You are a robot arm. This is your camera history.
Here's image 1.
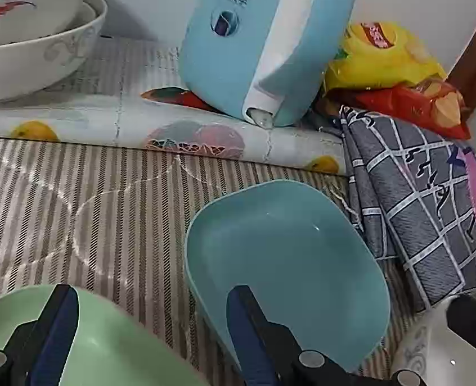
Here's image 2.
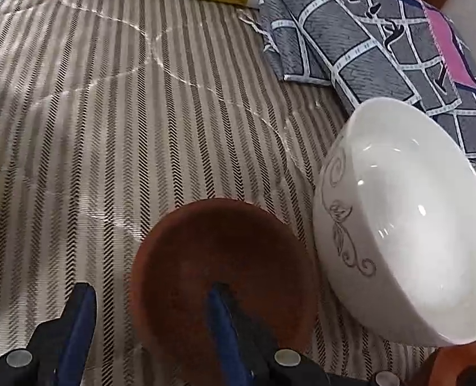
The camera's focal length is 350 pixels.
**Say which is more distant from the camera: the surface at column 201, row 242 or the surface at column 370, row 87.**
The surface at column 370, row 87.

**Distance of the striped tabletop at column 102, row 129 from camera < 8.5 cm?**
No.

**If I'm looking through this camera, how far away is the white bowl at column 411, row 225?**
18.6 cm.

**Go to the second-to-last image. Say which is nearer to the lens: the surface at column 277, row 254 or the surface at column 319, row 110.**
The surface at column 277, row 254.

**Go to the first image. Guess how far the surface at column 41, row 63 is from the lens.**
19.9 cm.

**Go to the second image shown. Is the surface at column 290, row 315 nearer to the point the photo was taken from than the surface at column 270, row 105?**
Yes.

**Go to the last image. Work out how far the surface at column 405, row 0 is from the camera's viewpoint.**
25.8 cm.

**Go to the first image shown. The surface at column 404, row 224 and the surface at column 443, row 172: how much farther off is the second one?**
6.7 cm.

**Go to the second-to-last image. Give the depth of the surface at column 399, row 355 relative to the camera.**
21.2 cm.

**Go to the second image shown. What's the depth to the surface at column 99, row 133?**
16.3 cm.

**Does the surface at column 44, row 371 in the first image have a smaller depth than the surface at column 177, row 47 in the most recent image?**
Yes.

